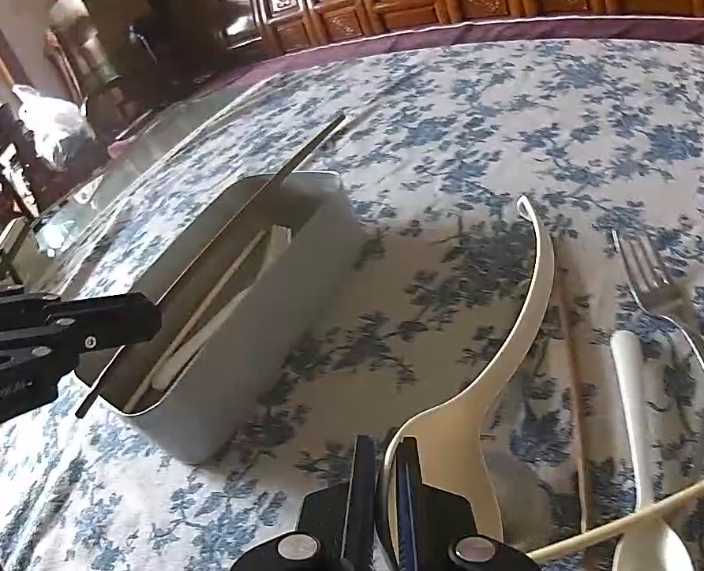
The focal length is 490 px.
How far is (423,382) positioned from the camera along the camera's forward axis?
0.24 m

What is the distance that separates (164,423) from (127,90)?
6.208 ft

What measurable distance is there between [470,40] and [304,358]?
992 millimetres

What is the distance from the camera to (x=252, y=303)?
10.41 inches

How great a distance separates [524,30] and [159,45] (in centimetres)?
139.8

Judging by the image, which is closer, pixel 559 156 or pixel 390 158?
pixel 559 156

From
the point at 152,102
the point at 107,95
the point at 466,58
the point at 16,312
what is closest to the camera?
the point at 16,312

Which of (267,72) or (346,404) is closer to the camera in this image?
(346,404)

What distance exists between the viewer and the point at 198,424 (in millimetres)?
244

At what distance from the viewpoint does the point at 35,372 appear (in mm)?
135

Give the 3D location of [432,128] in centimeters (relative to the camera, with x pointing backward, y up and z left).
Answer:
(-45.3, 15.4, -7.6)

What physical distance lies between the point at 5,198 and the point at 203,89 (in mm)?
814

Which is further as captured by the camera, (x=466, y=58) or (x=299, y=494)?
(x=466, y=58)

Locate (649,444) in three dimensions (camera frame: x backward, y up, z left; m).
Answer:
(-0.171, -0.066, -0.127)

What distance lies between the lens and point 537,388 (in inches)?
8.48

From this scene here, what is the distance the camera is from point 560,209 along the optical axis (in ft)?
0.99

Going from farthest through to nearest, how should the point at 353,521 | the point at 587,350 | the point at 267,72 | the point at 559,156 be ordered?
1. the point at 267,72
2. the point at 559,156
3. the point at 587,350
4. the point at 353,521

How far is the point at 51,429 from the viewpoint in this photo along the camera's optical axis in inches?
13.33

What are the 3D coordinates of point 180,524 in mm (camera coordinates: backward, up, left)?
(-230, -127, 96)

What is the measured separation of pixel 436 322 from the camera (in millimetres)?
271

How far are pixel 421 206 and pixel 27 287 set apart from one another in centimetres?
60.8

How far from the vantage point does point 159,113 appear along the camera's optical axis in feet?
5.25

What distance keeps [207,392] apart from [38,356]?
0.12 metres
